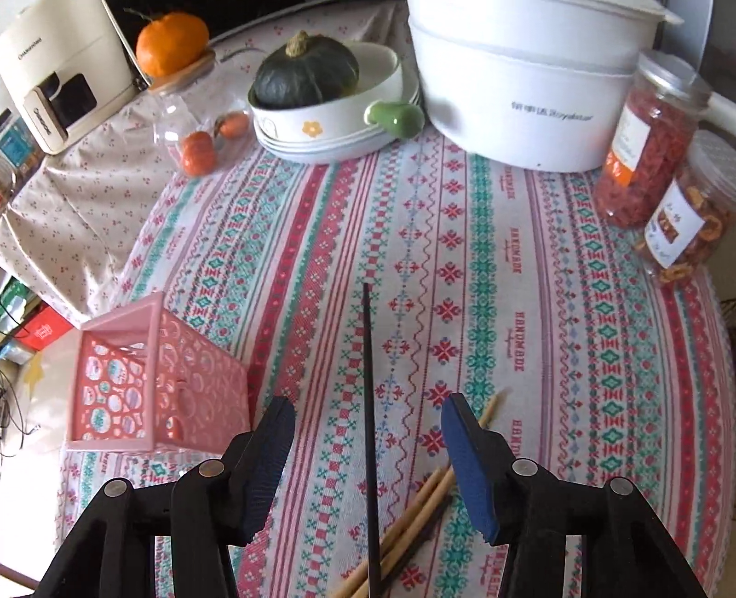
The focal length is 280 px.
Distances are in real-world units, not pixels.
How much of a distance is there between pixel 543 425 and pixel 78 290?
2.545ft

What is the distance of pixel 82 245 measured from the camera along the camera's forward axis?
0.486 metres

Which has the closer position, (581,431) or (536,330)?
(581,431)

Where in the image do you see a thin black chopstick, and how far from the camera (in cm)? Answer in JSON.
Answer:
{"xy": [369, 414], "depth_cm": 20.4}

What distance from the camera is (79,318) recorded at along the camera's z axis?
0.536 metres

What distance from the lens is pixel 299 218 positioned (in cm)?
28.6

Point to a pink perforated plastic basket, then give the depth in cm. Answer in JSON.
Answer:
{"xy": [157, 377], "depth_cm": 13.1}

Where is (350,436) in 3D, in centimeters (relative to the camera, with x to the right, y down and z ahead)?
(-1.2, 7.8, 19.9)

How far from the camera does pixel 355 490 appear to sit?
183 millimetres

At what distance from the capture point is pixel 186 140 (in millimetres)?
325

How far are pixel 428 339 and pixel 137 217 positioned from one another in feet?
1.989

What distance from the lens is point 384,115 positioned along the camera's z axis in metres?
0.240

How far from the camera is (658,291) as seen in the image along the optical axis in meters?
0.198

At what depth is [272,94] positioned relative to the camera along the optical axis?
256 mm

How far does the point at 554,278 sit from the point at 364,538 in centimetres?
21.5

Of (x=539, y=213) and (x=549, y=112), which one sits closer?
(x=549, y=112)

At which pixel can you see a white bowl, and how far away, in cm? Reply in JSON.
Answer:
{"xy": [322, 120], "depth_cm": 25.3}

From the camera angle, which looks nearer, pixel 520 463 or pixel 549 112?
pixel 520 463

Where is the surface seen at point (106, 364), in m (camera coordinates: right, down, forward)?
(-0.163, 0.034, 0.163)

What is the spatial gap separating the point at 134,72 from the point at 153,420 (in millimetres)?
587
